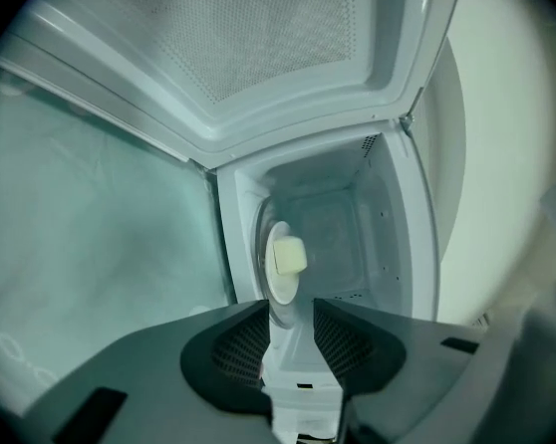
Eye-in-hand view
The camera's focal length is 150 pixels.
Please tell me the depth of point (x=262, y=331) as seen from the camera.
Roughly 91 mm.
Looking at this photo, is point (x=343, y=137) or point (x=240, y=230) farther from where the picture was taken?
point (x=240, y=230)
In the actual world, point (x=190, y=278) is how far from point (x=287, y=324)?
They're about 167 mm apart.
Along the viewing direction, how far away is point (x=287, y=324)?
216 mm or so.
